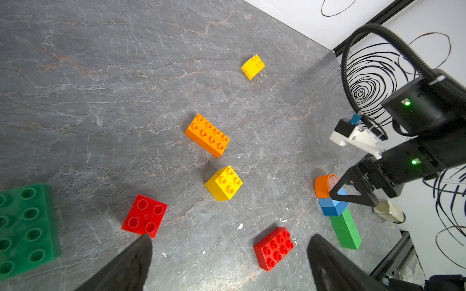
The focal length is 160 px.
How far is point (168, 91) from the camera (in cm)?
25.2
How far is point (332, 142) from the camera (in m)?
0.48
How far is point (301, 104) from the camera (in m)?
0.45
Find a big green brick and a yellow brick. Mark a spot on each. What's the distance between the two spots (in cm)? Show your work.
Big green brick: pixel (342, 222), depth ≈ 35.3 cm
Yellow brick: pixel (253, 66), depth ≈ 35.2 cm
Gap in the image plane ≈ 37.3 cm
Depth gap = 35.3 - 35.2 = 0.1 cm
Distance = sqrt(gap in the image plane^2 + depth gap^2) = sqrt(37.3^2 + 0.1^2) = 37.3 cm
